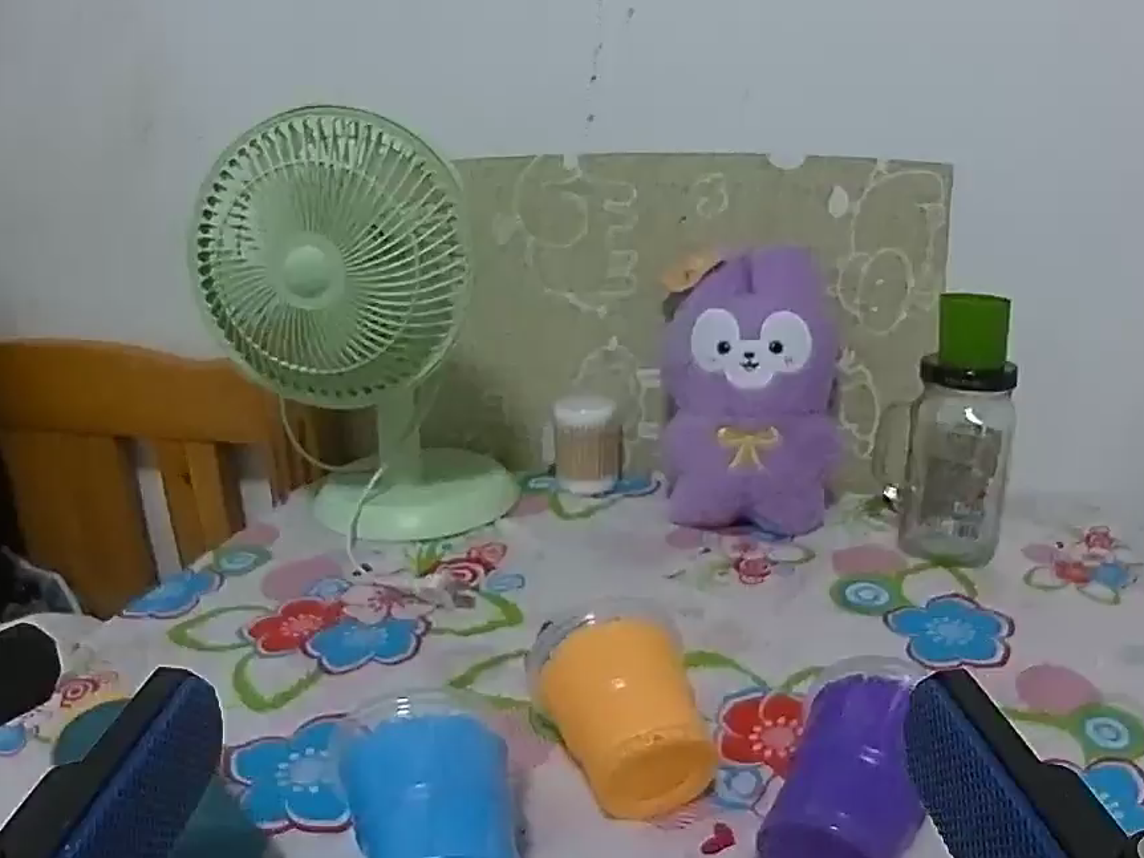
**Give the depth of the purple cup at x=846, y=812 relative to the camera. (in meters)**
Roughly 0.254 m.

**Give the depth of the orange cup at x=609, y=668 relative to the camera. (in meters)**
Roughly 0.339 m.

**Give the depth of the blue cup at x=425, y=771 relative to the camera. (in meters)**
Roughly 0.274 m.

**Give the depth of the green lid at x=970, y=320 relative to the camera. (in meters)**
Roughly 0.495 m.

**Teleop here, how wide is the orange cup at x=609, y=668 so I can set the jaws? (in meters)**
0.060 m wide.

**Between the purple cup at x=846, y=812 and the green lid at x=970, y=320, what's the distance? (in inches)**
They're about 14.3 in apart.

